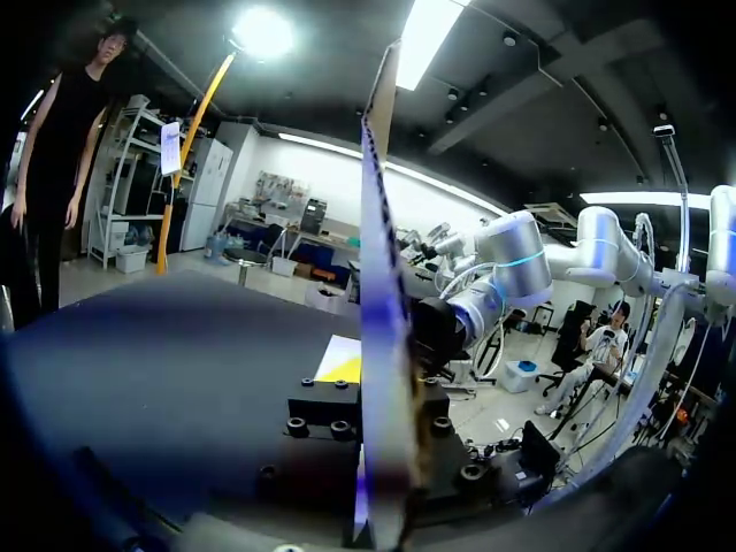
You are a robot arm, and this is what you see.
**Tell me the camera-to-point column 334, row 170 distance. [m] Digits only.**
4.73

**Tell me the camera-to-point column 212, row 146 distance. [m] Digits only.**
2.97

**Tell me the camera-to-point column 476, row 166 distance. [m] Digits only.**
4.66

